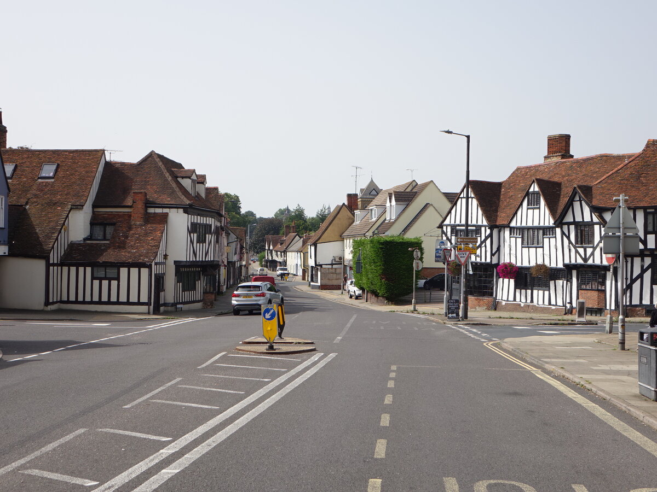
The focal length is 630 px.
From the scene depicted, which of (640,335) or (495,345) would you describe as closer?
(640,335)

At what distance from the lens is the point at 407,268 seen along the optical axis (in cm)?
4584

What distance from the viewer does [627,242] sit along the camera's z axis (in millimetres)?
17453

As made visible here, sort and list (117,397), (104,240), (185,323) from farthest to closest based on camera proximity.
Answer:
1. (104,240)
2. (185,323)
3. (117,397)

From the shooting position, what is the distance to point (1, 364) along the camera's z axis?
1477cm

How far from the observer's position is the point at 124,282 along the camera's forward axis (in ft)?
110

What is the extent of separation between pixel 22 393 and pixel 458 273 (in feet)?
115

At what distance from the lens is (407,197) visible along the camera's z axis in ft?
184

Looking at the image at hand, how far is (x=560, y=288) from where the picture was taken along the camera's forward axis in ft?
118

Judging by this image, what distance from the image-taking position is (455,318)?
3216cm

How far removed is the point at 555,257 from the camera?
118 feet

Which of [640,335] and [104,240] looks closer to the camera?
[640,335]

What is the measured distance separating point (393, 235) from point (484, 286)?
10360 millimetres

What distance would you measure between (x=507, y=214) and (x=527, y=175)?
413 centimetres

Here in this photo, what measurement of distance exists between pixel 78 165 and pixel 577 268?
2879 cm

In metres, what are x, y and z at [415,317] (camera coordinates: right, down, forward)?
(4.88, 4.02, 35.34)

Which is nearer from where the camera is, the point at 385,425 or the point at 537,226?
the point at 385,425

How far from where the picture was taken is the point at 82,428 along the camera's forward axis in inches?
340

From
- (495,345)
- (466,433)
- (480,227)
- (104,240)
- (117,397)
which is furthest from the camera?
(480,227)

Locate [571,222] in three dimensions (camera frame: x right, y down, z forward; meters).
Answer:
(13.27, -1.30, 34.34)

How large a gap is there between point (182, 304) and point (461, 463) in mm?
31607

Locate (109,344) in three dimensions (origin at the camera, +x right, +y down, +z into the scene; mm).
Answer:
(-6891, 3096, 19797)

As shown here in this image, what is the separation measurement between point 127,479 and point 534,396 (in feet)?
25.3
